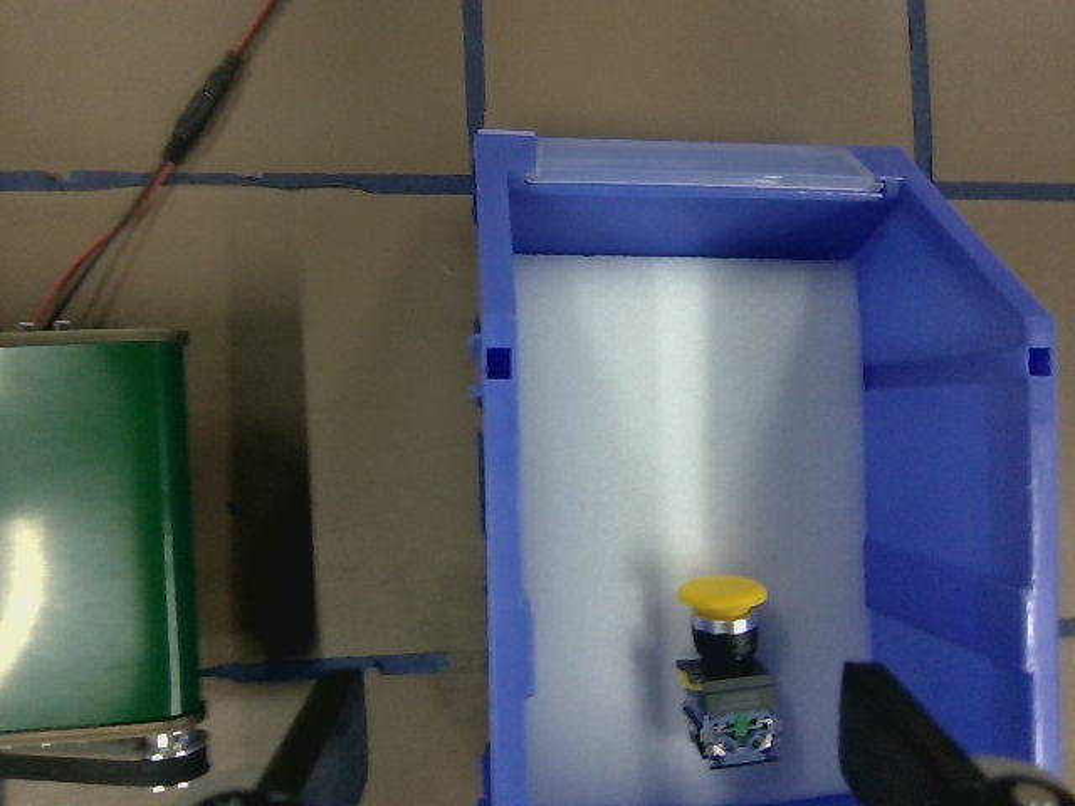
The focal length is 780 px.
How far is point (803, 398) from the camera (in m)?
0.38
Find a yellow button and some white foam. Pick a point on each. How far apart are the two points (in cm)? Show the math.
Yellow button: pixel (714, 596), depth ≈ 34.3 cm
White foam: pixel (692, 385), depth ≈ 37.1 cm
Gap across the image ≈ 9.4 cm
Depth gap = 37.1 - 34.3 = 2.8 cm
Distance = √(gap across the image² + depth gap²) = √(9.4² + 2.8²) = 9.8 cm
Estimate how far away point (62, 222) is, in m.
0.38
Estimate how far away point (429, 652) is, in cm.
38.9
